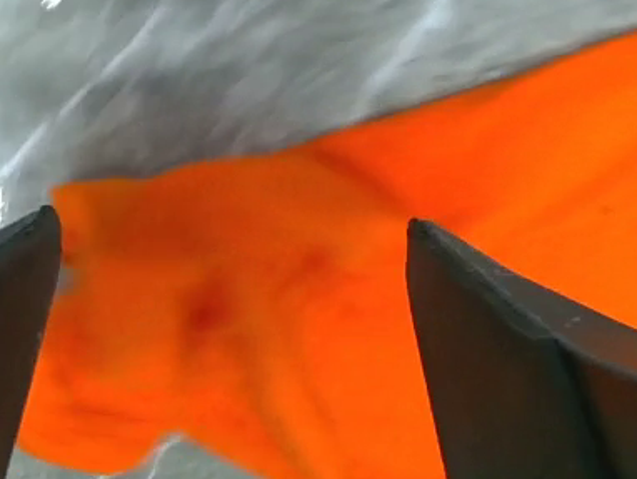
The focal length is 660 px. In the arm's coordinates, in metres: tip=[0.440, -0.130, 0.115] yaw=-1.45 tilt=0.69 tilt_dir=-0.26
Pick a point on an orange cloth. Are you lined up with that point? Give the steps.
Orange cloth: pixel (235, 319)
Going straight down, the gripper lands at: (165, 136)
Offset right in the picture ≈ 0.026 m
Offset up in the picture ≈ -0.077 m
Picture right, in the arm's axes = (cos(yaw), sin(yaw)) = (cos(-1.45), sin(-1.45)) = (0.121, -0.993)
Picture up, in the arm's axes = (-sin(yaw), cos(yaw)) = (0.993, 0.121)
Move = offset right · picture right + offset up · picture up = 0.026 · (0.121, -0.993) + (-0.077) · (0.993, 0.121) = (-0.073, -0.035) m
Goal = tip + move = (0.440, -0.130) + (-0.073, -0.035) = (0.367, -0.165) m
Length of the move = √((-0.073)² + (-0.035)²) = 0.081 m
Lined up (within 0.02 m)? 0.081 ≥ 0.02, so no
